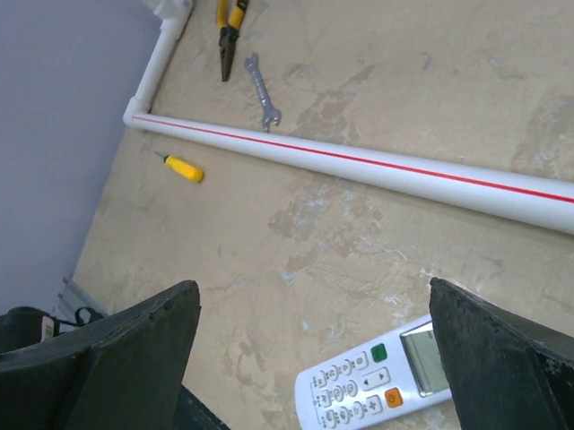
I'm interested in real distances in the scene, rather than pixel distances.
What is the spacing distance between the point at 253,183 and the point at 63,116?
0.491m

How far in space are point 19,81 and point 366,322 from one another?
0.702 metres

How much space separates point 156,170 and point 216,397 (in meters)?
0.359

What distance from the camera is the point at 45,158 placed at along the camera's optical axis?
0.709 m

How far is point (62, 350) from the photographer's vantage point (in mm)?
79

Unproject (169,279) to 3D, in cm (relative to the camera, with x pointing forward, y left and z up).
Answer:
(48.4, 14.2, -7.8)

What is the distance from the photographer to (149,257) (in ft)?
1.765

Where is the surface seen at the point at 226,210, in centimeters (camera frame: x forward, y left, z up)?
(43.7, 6.6, 0.5)

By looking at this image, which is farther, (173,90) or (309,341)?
(173,90)

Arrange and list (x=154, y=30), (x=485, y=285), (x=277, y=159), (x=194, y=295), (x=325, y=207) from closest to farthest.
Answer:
1. (x=194, y=295)
2. (x=485, y=285)
3. (x=325, y=207)
4. (x=277, y=159)
5. (x=154, y=30)

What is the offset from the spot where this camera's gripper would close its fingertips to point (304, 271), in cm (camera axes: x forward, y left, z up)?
(17.9, -0.5, -2.0)

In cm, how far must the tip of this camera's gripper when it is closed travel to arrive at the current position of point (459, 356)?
5.7

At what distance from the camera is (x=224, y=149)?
1.559 ft

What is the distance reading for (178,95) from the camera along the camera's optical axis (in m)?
0.622

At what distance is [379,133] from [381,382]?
0.185 meters

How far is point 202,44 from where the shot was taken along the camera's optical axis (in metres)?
0.614

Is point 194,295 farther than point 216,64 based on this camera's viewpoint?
No

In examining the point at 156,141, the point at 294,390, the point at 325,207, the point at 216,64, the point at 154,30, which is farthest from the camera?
the point at 154,30

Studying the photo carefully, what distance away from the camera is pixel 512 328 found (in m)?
0.088

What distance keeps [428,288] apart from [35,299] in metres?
0.736

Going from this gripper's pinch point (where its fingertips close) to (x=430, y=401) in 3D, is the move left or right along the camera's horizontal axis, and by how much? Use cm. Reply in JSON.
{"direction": "right", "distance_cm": 6.8}

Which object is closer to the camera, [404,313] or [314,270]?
[404,313]

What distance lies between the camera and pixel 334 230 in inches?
12.36

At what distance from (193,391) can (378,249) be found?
24.5 cm

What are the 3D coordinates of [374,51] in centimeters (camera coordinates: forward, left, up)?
(34.0, -7.8, 14.5)

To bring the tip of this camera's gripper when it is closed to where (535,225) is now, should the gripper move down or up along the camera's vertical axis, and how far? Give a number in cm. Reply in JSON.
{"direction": "up", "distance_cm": 2.3}

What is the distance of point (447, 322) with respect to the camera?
12.1 centimetres
